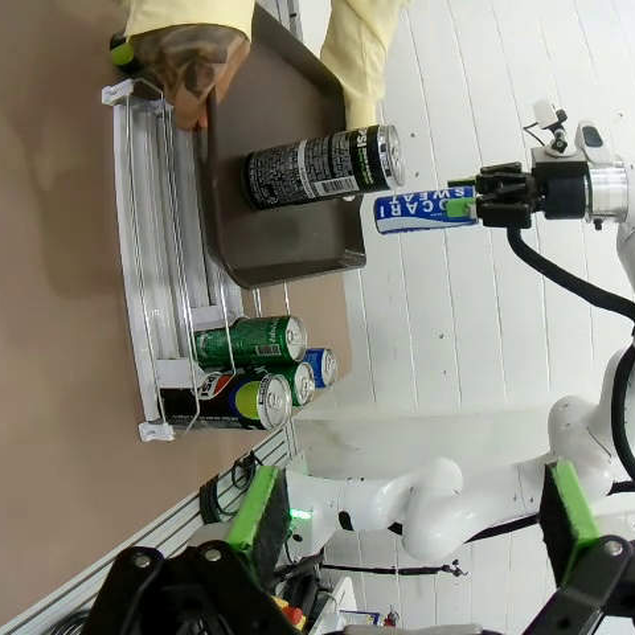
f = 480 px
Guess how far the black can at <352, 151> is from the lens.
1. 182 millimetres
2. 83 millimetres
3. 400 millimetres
3

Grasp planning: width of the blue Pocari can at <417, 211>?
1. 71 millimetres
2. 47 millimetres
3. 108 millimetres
2

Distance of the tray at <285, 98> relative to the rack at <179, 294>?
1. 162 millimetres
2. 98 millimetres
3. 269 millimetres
3

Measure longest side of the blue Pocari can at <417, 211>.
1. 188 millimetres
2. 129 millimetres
2

